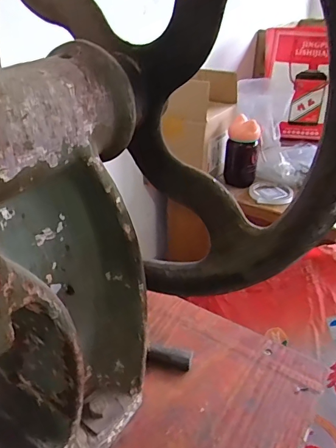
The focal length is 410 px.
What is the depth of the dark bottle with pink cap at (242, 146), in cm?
91.3
